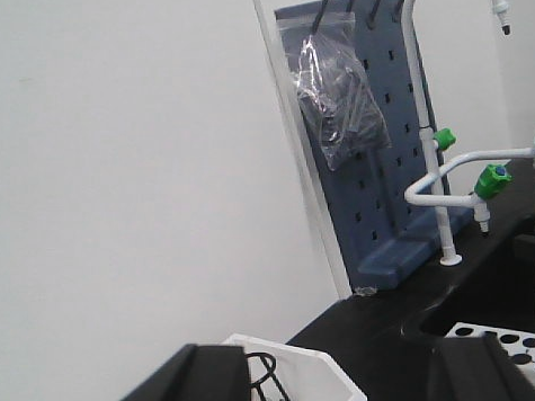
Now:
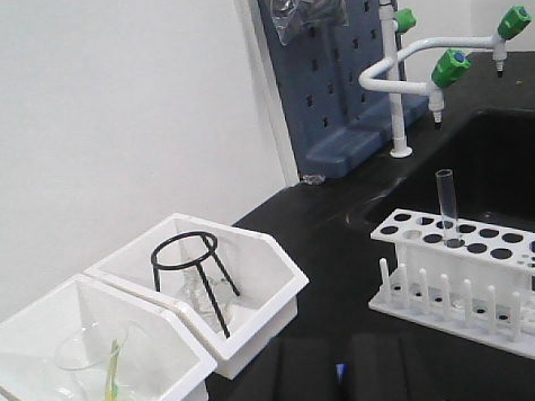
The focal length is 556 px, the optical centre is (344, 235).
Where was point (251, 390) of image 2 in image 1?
on the gripper
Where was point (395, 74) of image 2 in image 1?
[439, 188]
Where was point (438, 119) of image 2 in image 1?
[485, 229]
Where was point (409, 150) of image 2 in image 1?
[458, 257]
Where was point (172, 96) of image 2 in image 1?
[231, 222]
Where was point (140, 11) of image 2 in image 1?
[203, 150]
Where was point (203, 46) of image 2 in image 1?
[259, 175]
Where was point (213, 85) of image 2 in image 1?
[268, 208]
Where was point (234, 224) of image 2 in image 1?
[290, 341]
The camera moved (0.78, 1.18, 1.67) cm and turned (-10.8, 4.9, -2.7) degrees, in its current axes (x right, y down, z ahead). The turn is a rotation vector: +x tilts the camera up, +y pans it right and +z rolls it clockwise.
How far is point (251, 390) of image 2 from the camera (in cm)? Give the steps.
Match in image 1: it moves with the camera, so can't triangulate
Estimated depth ≈ 9.7 cm
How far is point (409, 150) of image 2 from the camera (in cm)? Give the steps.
Match in image 1: (458, 257)
Lens distortion: small
Corrected for the turn = (458, 257) rotated by (10.8, -4.9, 2.7) degrees = (411, 156)
Parallax in y = 156 - 150 = 6 px, too small to triangulate
Estimated depth ≈ 109.7 cm
